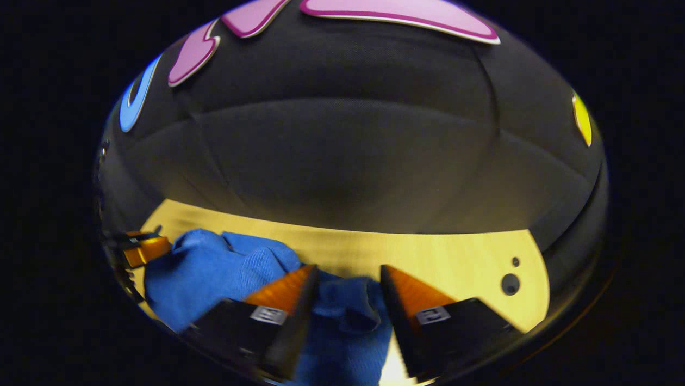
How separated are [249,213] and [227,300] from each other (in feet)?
0.83

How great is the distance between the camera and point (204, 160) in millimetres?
178

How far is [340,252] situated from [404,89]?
0.779ft

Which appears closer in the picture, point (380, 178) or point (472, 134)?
point (472, 134)

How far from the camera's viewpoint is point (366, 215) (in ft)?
0.73

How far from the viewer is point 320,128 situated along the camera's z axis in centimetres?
13.2

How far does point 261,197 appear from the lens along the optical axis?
0.23 meters

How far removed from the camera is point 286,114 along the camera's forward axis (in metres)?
0.12

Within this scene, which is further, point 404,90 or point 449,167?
point 449,167

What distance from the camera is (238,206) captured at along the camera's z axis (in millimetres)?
268

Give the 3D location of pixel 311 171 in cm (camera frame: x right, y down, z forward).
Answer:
(-3.1, -2.4, 17.2)

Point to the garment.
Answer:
(213, 270)

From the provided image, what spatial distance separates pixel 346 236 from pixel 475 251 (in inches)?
8.87

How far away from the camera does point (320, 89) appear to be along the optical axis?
104mm

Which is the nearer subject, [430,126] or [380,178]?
[430,126]

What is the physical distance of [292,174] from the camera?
7.02 inches

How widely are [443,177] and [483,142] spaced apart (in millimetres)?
57

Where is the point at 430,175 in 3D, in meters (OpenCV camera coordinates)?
(0.084, -0.020, 0.150)
